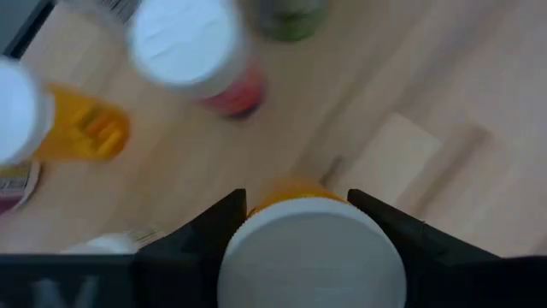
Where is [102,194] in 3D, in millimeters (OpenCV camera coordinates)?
(-112, 25, 178)

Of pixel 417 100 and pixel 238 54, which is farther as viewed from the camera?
pixel 417 100

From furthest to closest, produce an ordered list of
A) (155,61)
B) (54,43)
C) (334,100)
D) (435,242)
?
1. (54,43)
2. (334,100)
3. (155,61)
4. (435,242)

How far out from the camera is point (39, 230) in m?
0.180

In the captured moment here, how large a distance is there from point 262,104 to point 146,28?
0.082 metres

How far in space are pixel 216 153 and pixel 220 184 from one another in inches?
0.76

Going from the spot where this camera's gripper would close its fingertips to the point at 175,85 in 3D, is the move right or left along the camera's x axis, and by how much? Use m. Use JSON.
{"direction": "left", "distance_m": 0.047}

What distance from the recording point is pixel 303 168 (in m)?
0.210

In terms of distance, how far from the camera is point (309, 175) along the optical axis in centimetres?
21.0

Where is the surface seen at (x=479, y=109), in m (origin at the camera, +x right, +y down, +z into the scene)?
(0.149, -0.035, 0.201)

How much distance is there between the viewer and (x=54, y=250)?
0.587 ft

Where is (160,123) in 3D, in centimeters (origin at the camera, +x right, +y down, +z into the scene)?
(-7.4, -2.1, 17.8)

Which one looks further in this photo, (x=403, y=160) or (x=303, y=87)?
(x=403, y=160)

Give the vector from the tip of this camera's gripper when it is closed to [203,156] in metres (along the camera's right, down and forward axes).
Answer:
(-0.055, -0.019, 0.064)

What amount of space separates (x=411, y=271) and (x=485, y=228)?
177 millimetres

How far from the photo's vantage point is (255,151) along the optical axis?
17.1cm

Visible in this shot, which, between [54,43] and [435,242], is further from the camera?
[54,43]

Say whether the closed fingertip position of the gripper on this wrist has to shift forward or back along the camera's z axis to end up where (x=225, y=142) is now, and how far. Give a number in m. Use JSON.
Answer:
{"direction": "forward", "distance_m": 0.063}

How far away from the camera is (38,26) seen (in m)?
0.215

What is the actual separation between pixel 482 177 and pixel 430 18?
0.408 ft

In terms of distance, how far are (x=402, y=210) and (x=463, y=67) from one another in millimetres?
116

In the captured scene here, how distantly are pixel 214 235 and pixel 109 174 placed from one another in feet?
0.474

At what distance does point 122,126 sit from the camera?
0.176 metres

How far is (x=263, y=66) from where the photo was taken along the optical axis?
0.173 m

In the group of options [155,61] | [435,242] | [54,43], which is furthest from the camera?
[54,43]

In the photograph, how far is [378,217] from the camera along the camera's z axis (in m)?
0.081

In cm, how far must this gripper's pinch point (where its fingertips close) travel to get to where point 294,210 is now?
4.6
